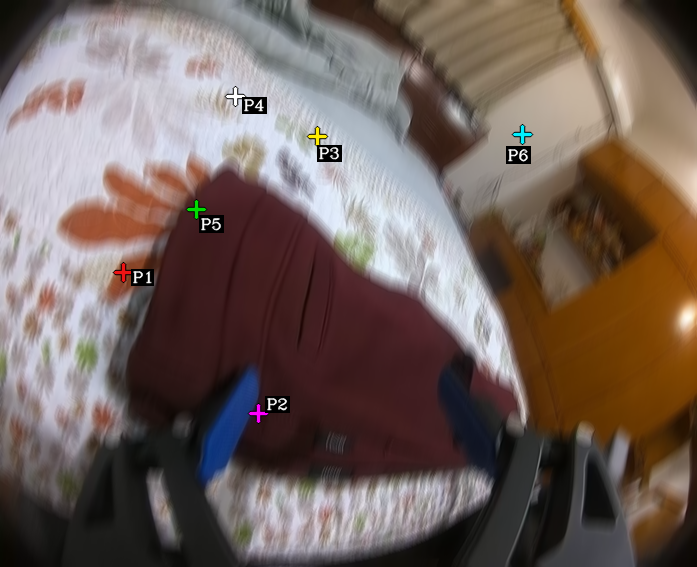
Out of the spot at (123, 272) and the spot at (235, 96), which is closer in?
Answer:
spot at (123, 272)
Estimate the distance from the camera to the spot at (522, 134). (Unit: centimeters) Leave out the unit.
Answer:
159.5
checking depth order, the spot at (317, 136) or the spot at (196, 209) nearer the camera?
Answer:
spot at (196, 209)
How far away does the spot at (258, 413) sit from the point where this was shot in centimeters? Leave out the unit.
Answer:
11.7
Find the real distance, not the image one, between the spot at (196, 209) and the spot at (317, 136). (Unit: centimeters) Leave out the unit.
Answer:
45.9
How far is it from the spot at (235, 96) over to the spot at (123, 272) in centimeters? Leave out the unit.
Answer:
35.6
